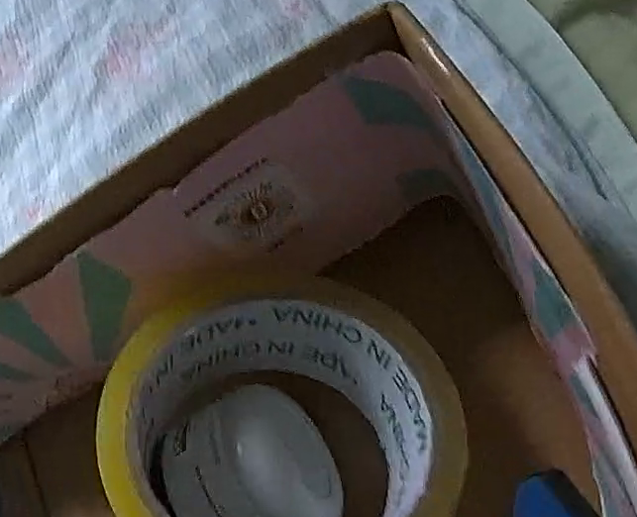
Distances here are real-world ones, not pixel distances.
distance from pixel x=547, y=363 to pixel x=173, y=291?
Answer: 4.7 inches
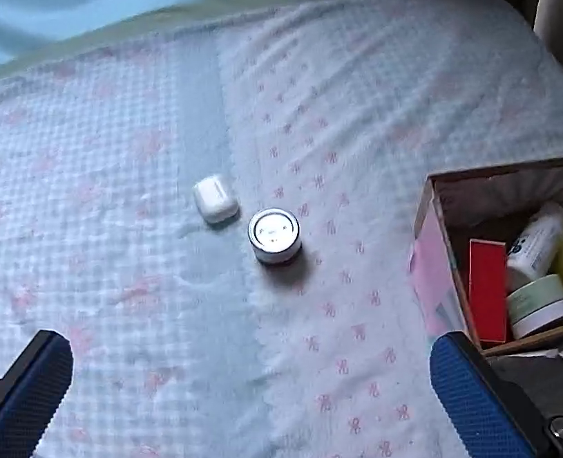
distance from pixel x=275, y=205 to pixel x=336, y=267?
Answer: 4.1 inches
